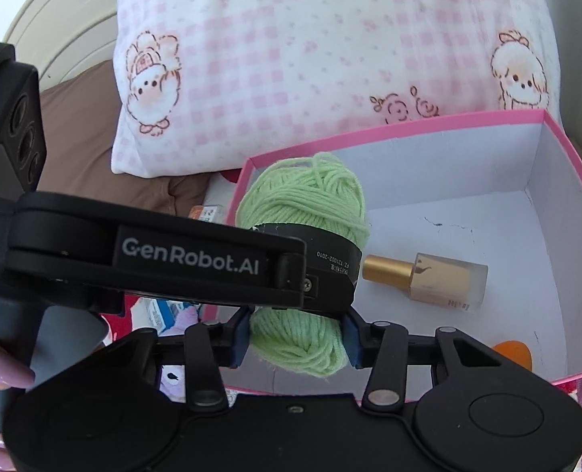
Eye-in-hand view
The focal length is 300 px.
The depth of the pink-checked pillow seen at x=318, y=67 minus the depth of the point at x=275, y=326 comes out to 183 millimeters.
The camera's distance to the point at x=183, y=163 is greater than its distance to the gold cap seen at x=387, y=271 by 118 millimeters.
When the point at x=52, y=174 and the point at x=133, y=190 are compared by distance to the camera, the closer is the point at x=133, y=190.
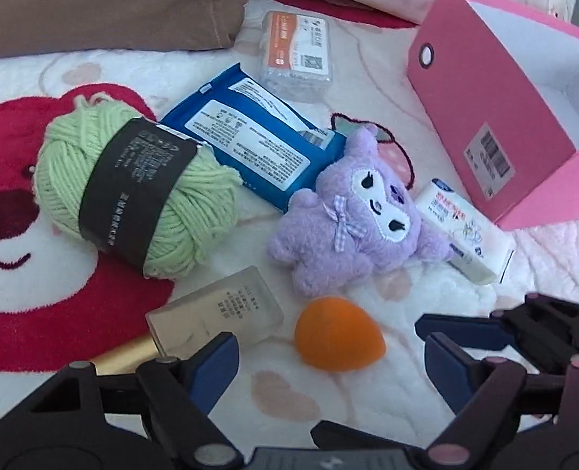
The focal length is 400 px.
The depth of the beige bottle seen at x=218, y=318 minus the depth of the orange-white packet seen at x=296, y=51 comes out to -107 millimeters.
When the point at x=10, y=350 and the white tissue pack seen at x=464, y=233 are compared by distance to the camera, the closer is the point at x=10, y=350.
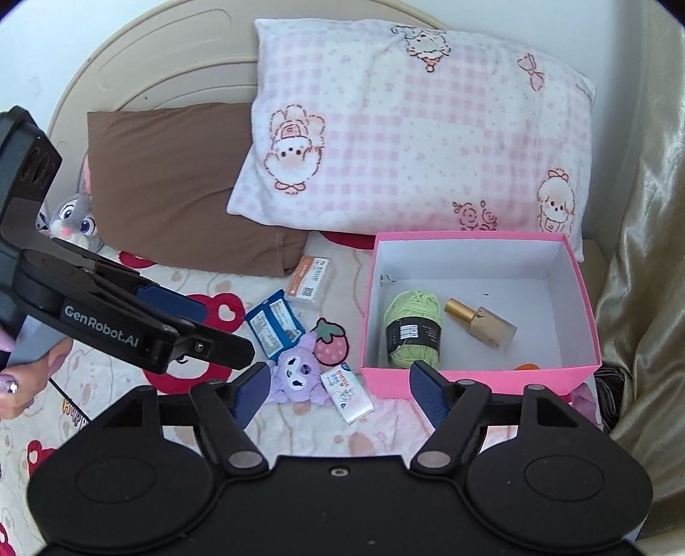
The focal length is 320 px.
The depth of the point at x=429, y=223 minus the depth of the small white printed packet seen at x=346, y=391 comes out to 103 millimeters.
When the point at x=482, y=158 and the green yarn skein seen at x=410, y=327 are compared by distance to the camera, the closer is the green yarn skein seen at x=410, y=327.
